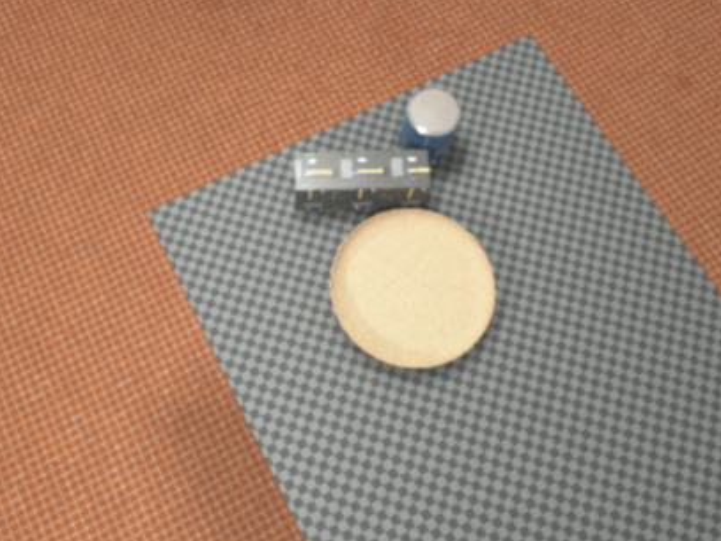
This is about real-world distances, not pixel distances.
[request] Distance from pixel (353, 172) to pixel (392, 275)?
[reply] Around 15 cm.
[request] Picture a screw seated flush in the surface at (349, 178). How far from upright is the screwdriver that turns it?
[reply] Around 0°.
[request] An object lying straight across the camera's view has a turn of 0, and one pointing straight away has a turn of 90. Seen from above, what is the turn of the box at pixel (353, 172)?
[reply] Around 3°.
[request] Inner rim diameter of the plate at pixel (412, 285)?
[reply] Around 22 cm.
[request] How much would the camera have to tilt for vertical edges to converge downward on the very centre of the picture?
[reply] Around 18°.
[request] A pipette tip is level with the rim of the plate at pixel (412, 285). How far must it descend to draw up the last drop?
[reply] Around 2 cm.
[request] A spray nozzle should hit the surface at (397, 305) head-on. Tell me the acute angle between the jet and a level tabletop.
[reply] Around 90°.
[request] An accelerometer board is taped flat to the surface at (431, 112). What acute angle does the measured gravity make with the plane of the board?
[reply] Around 90°.
